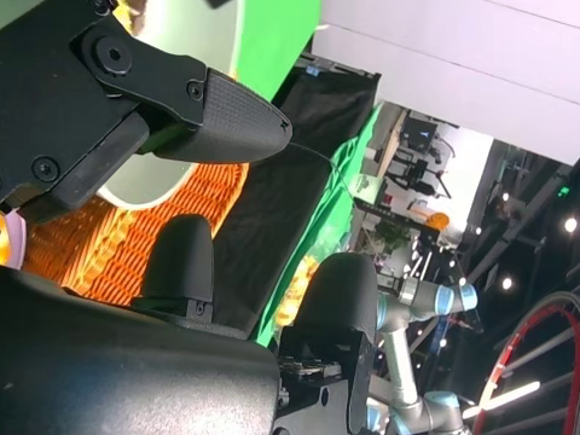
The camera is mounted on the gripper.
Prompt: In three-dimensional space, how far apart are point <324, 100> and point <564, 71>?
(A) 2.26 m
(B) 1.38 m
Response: B

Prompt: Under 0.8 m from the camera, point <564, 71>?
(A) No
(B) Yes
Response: A

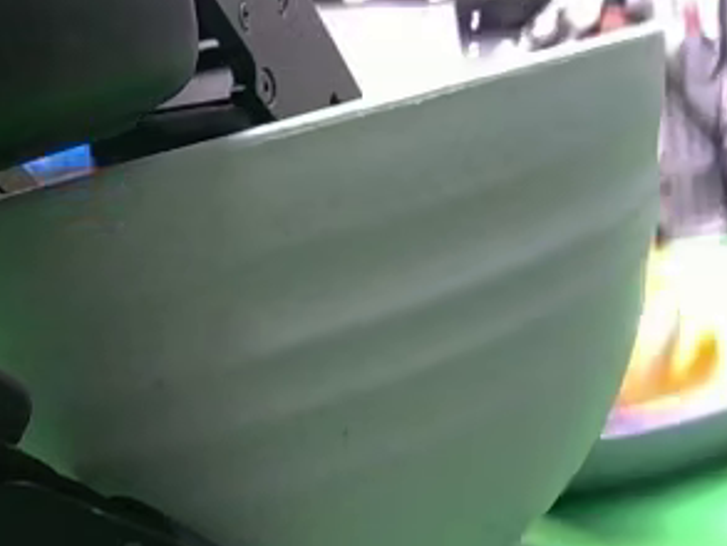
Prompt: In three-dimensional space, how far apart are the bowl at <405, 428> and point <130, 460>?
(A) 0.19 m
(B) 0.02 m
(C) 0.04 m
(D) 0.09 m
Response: C

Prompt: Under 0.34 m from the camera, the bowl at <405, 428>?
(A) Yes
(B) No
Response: A

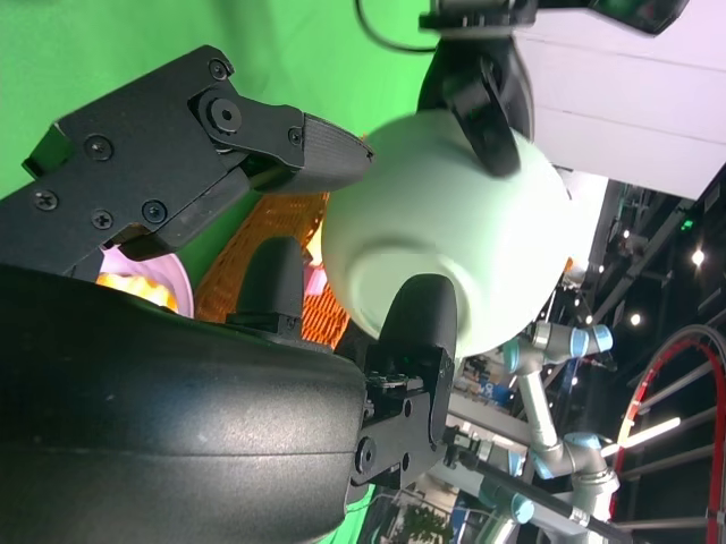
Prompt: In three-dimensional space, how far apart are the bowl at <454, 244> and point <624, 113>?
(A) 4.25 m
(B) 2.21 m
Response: B

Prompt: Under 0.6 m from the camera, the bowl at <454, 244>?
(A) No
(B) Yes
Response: B

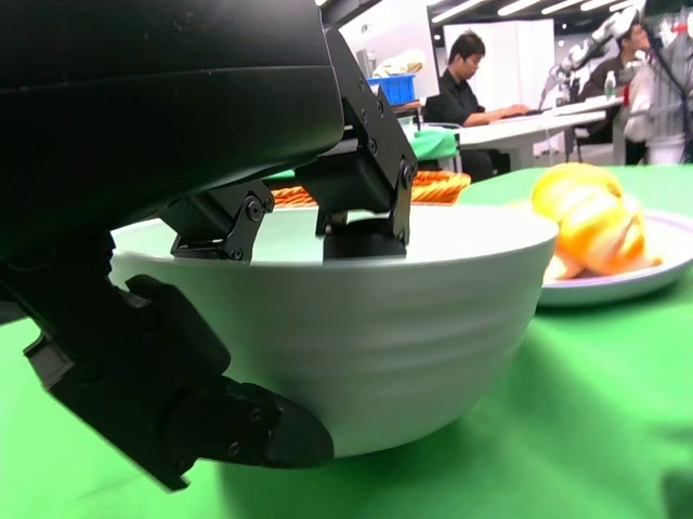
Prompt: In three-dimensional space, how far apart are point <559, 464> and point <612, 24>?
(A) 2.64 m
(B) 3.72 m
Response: A

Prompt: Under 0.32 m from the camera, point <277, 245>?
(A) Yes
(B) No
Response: A

